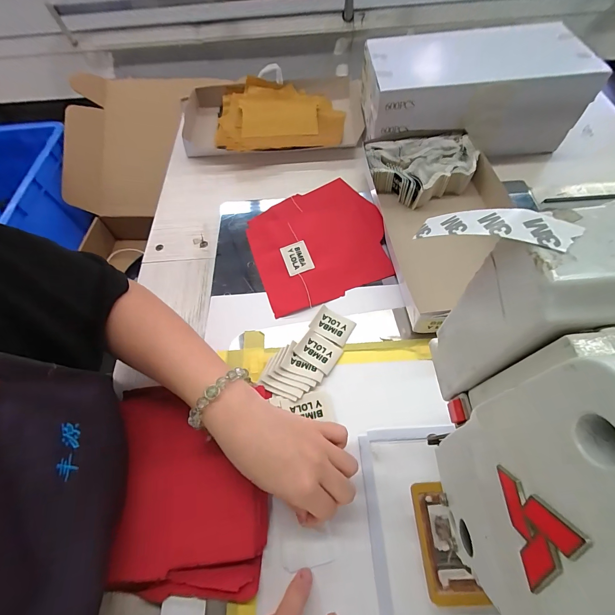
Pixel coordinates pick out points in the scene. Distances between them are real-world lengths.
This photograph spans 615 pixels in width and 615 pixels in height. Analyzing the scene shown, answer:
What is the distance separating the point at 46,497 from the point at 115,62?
1.11m

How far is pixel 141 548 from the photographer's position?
10.44 inches

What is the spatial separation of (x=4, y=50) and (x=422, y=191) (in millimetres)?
1210

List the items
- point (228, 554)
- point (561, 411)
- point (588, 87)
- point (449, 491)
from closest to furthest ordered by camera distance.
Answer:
point (561, 411)
point (449, 491)
point (228, 554)
point (588, 87)

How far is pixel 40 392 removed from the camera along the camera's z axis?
0.20m

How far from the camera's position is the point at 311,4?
870 mm

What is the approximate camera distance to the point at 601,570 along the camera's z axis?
8.8cm

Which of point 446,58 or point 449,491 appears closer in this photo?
point 449,491

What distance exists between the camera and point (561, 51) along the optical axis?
0.50m

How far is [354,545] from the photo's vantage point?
0.891 ft

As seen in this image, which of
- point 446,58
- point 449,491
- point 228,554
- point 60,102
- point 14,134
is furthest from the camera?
point 60,102

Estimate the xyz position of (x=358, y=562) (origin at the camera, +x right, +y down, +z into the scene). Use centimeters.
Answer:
(4.3, 21.6, 26.6)

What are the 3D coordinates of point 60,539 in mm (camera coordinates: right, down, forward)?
(-159, 149, 201)

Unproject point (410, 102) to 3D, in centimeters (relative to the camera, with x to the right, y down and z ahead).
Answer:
(14.9, -29.6, 45.3)

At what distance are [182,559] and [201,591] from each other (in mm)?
30

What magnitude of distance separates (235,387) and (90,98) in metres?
0.83

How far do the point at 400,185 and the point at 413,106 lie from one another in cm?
12.1

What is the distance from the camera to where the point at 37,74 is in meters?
0.84

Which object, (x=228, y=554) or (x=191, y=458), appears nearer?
(x=228, y=554)

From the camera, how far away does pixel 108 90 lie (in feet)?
2.32

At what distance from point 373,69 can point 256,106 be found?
0.733 ft

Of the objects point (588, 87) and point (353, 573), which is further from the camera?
point (588, 87)

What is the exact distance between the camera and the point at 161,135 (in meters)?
0.79
